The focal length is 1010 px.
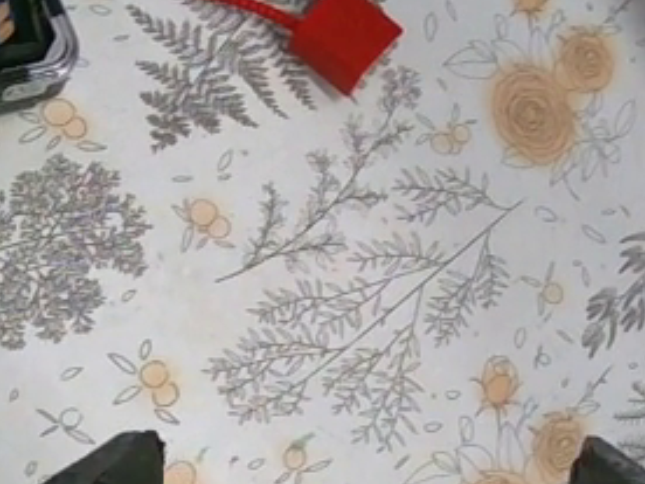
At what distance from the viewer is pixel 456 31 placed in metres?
0.426

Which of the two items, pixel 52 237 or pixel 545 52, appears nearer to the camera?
pixel 52 237

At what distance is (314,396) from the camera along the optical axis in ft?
1.205

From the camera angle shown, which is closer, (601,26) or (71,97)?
(71,97)

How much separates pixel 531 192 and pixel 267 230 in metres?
0.119

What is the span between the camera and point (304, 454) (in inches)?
14.20

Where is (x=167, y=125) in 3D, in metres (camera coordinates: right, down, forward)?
(-0.055, -0.041, 0.370)

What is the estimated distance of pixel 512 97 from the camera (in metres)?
0.429

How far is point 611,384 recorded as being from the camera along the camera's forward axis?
16.37 inches

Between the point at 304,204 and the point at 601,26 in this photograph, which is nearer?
the point at 304,204

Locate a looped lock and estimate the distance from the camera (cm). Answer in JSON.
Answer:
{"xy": [342, 33], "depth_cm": 38.3}

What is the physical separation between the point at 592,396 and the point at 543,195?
8.7 centimetres

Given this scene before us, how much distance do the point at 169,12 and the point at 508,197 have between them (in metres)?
0.153

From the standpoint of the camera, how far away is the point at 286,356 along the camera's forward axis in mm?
367

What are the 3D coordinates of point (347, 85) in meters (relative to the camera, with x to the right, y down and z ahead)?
(0.010, -0.058, 0.383)

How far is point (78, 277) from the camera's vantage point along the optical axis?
34.6 centimetres

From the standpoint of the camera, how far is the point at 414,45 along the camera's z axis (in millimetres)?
417

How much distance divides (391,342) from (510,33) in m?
0.149
